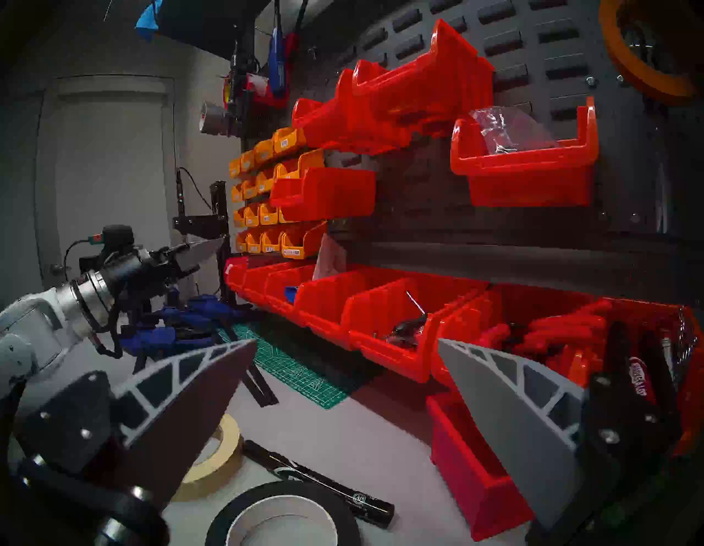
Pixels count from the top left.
Operator: Compare the depth of point (230, 356) and the marker at pixel (315, 477). Which is farther?
Robot: the marker at pixel (315, 477)
Operator: How much distance separates the camera from point (150, 280)?
Robot: roughly 328 millimeters
Operator: Which would the camera see as farther away: point (379, 107) or point (410, 505)?
Robot: point (379, 107)
